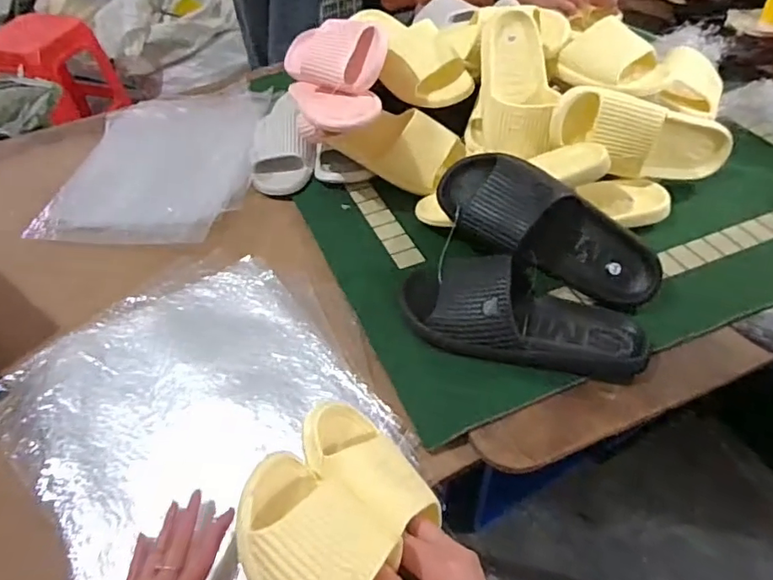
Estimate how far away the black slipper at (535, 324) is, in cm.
62.7
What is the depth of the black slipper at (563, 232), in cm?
66.6
